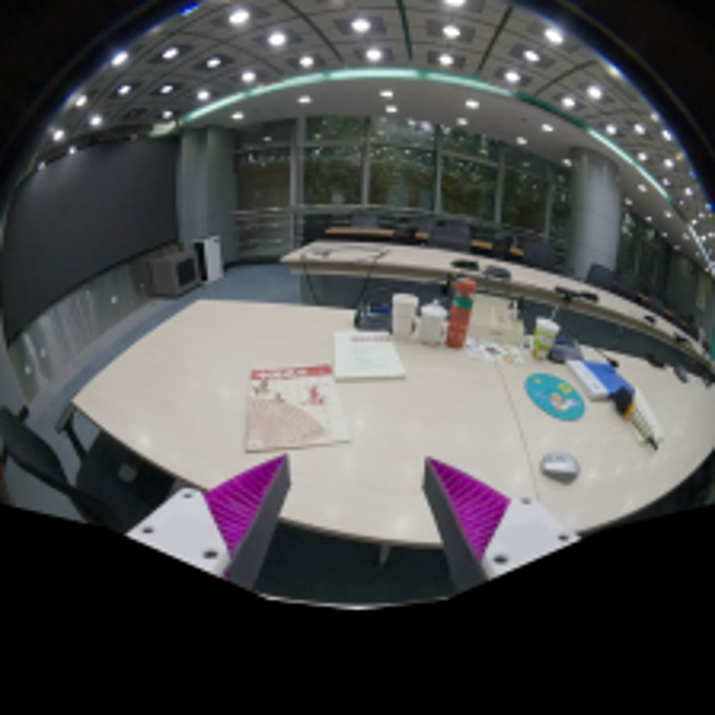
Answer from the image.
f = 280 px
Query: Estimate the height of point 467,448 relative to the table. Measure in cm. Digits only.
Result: 0.0
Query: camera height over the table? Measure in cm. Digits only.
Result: 41.8
